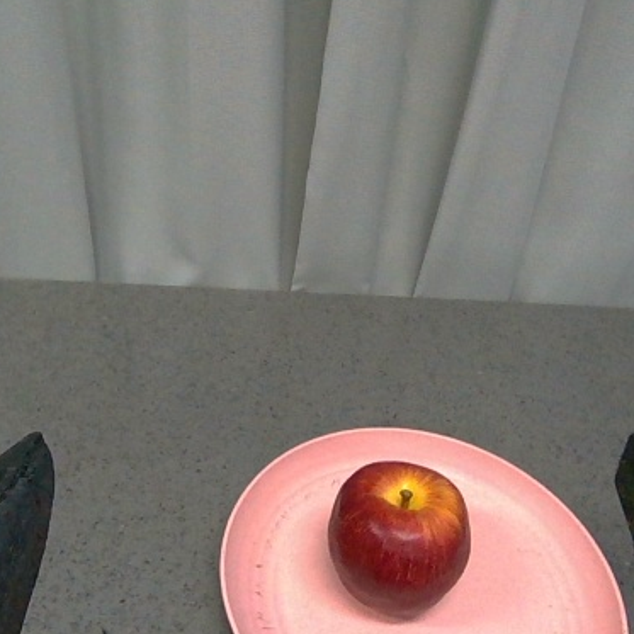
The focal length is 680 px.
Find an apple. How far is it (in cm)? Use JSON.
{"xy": [396, 526], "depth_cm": 35.2}
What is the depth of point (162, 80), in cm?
59.3
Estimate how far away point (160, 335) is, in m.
0.626
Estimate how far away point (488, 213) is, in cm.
65.5
